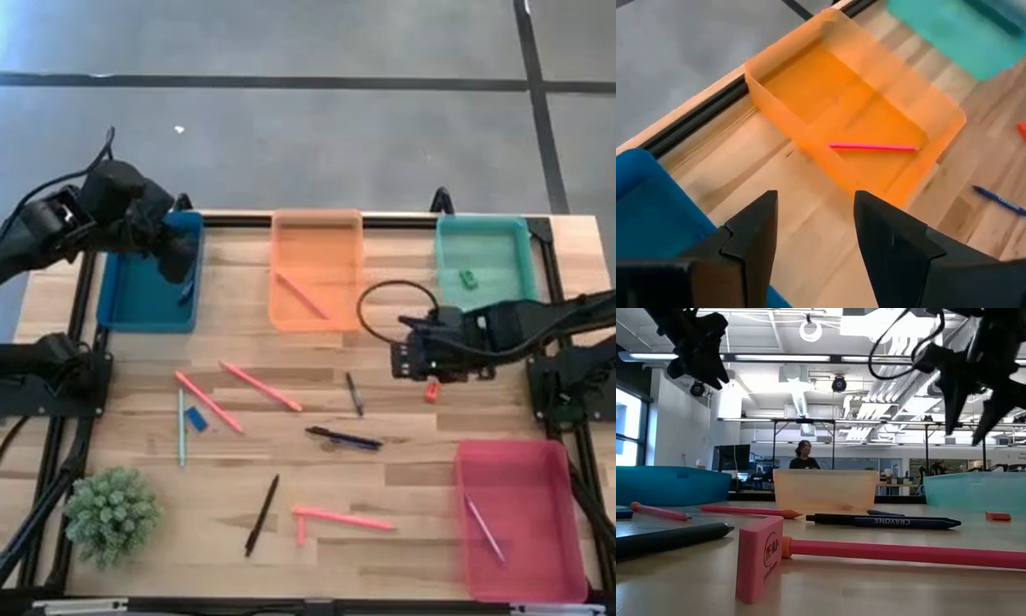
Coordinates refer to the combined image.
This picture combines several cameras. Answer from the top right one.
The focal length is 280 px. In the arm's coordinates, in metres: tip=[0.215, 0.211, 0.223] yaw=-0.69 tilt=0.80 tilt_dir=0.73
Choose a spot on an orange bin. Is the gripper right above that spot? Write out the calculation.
Orange bin: pixel (857, 111)
Going straight down, the gripper lands at: (774, 259)
Error right in the picture ≈ 0.121 m
Error up in the picture ≈ 0.218 m
Picture right, in the arm's axes = (cos(yaw), sin(yaw)) = (cos(-0.69), sin(-0.69)) = (0.771, -0.637)
Picture up, in the arm's axes = (-sin(yaw), cos(yaw)) = (0.637, 0.771)
Move = error right × picture right + error up × picture up = 0.121 × (0.771, -0.637) + 0.218 × (0.637, 0.771) = (0.232, 0.091) m
Target = tip + move = (0.215, 0.211) + (0.232, 0.091) = (0.447, 0.302) m
Distance to move = √(0.232² + 0.091²) = 0.249 m
Lined up (within 0.02 m)? 0.249 ≥ 0.02, so no
